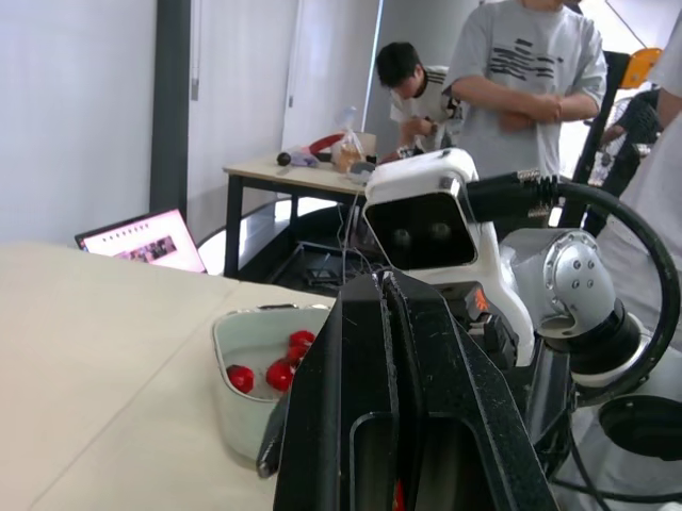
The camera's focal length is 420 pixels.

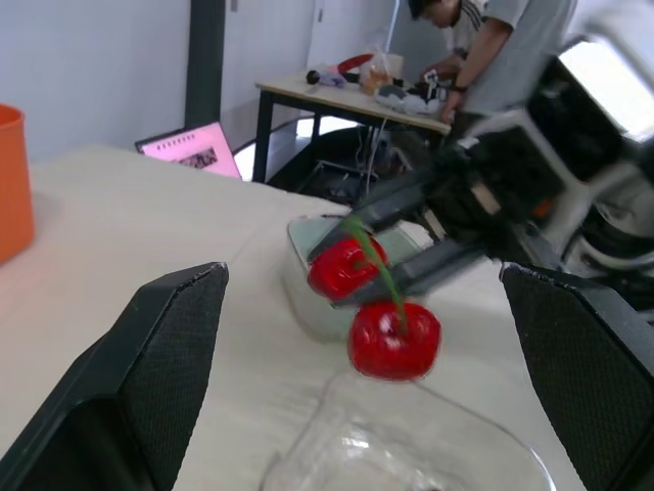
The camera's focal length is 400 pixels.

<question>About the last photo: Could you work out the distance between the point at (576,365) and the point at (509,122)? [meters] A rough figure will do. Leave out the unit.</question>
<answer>0.11</answer>
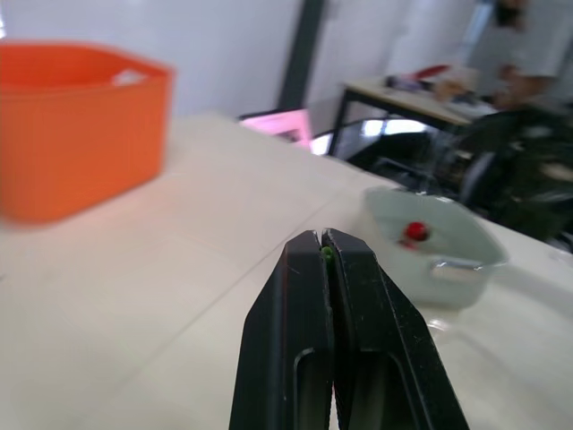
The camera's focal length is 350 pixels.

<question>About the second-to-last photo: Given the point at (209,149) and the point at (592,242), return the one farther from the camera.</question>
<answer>point at (209,149)</answer>
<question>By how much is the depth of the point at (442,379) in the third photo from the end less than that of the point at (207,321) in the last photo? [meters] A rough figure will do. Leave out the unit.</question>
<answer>0.25</answer>
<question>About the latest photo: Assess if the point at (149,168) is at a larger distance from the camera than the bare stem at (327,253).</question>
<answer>Yes</answer>
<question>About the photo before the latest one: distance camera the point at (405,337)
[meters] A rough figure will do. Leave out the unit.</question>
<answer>0.13</answer>
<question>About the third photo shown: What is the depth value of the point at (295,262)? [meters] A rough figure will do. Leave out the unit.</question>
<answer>0.07</answer>
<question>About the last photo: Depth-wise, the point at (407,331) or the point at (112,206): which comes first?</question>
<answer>point at (407,331)</answer>
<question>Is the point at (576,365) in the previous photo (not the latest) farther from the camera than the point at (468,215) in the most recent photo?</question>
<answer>No</answer>
